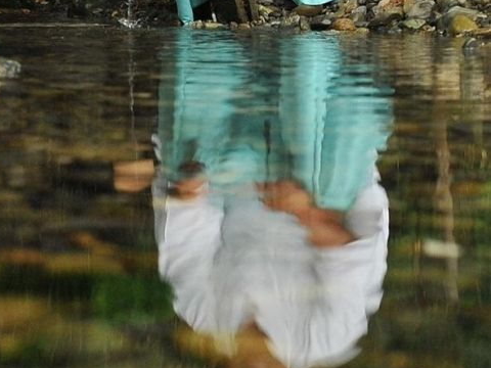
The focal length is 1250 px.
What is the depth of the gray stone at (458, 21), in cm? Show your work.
Endpoints: (438, 25), (478, 25)
True span ≈ 15.2 cm
Span in pixels = 478 − 438 = 40 px
Distance = focal length × true span / span in pixels = 1250 × 15.2 / 40 = 475.0 cm
